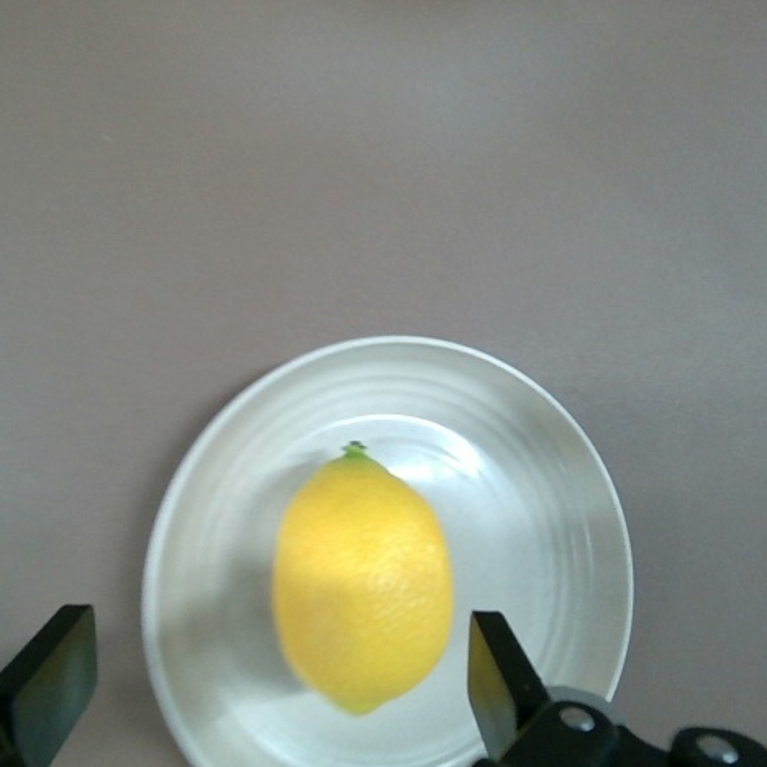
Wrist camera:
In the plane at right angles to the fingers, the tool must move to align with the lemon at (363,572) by 2.2 centimeters right and 0.7 centimeters up.
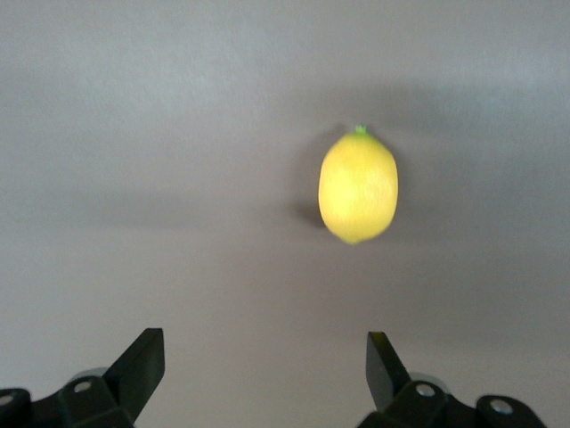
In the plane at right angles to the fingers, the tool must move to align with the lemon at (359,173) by 6.3 centimeters right and 8.7 centimeters up.
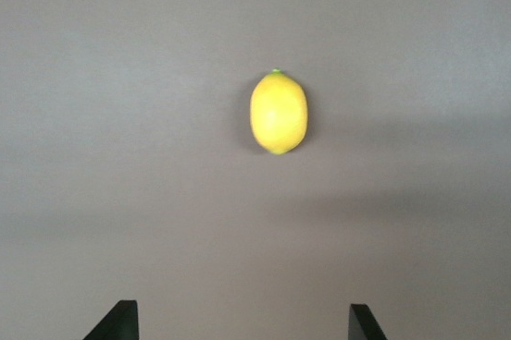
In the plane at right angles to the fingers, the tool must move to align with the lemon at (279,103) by 2.3 centimeters right and 13.0 centimeters up.
